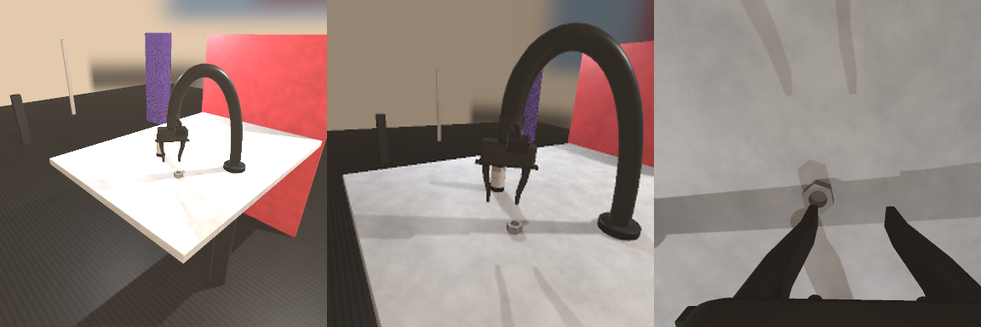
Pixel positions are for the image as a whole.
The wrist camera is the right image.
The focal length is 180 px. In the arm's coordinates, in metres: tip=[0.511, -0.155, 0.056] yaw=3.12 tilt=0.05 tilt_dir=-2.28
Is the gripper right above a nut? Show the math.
Nut: at (820, 187)
Where the gripper would land: (845, 186)
Error right in the image ≈ -0.028 m
Error up in the image ≈ 0.005 m
Image right, in the arm's axes = (cos(yaw), sin(yaw)) = (cos(3.12), sin(3.12)) = (-1.000, 0.022)
Image up, in the arm's axes = (-sin(yaw), cos(yaw)) = (-0.022, -1.000)
Move = error right × image right + error up × image up = -0.028 × (-1.000, 0.022) + 0.005 × (-0.022, -1.000) = (0.028, -0.006) m
Goal = tip + move = (0.511, -0.155) + (0.028, -0.006) = (0.539, -0.161) m
Distance to move = √(0.028² + (-0.006)²) = 0.029 m
Lined up (within 0.02 m)? 0.029 ≥ 0.02, so no
